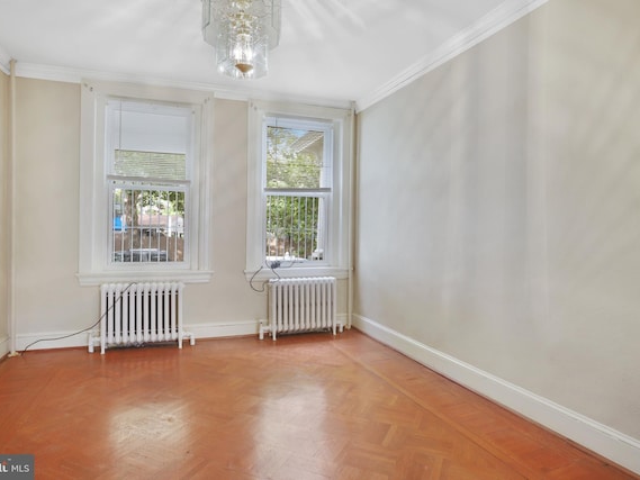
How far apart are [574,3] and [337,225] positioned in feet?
10.0

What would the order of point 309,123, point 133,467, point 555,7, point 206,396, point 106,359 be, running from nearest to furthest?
point 133,467, point 555,7, point 206,396, point 106,359, point 309,123

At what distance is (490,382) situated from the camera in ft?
9.20

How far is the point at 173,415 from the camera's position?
2516 mm

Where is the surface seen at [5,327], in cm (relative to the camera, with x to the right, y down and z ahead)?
(-287, 80, 360)

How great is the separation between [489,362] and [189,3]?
3.23 meters

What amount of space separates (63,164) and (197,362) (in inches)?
90.8

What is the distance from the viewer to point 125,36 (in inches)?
123

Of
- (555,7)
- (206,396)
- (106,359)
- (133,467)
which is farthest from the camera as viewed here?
(106,359)

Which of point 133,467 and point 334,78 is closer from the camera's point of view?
point 133,467

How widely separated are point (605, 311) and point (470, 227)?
1088 millimetres

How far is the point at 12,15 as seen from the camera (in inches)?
112

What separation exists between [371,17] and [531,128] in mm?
1343

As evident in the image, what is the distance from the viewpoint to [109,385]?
9.81 ft

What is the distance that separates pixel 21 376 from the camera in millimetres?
3140

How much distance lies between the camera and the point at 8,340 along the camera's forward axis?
361 cm

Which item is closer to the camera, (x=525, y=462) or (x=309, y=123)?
(x=525, y=462)

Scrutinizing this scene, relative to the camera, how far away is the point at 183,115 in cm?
425

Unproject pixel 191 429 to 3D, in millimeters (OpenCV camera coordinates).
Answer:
(-757, 1120, 2334)

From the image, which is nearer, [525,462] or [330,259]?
[525,462]

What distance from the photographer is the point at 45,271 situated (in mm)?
3774

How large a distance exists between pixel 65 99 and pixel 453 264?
154 inches

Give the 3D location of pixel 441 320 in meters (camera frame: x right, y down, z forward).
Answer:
(1.01, 0.68, 3.33)
